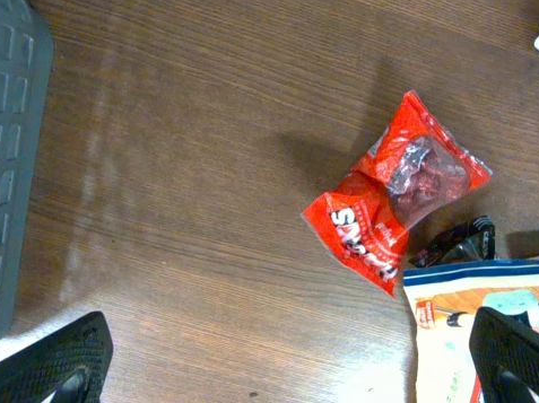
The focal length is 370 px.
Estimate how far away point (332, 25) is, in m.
0.32
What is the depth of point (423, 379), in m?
0.37
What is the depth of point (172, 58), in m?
0.32
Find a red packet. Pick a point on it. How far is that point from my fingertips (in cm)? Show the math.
Where the fingertips would meet: pixel (289, 330), depth ≈ 9.5 cm
Red packet: pixel (406, 190), depth ≈ 31.2 cm
Ahead = object depth − fingertip depth = 31.2 − 9.5 = 21.7 cm
Right of the fingertips ≈ 9.7 cm
Down from the fingertips ≈ -4.3 cm
Total distance = √(ahead² + right² + down²) = √(21.7² + 9.7² + (-4.3)²) = 24.2 cm
